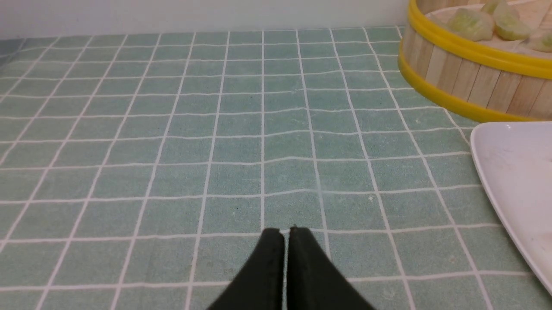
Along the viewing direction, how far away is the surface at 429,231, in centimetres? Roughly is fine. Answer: Depth: 29 centimetres.
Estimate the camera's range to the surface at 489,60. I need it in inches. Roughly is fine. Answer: Roughly 14 inches from the viewpoint.
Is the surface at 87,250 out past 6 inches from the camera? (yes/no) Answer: Yes.
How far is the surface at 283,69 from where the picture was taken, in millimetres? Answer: About 464 millimetres.
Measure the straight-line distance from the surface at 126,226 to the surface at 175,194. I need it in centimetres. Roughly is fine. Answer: They're about 4 centimetres apart.
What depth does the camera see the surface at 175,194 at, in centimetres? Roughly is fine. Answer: That's 31 centimetres.
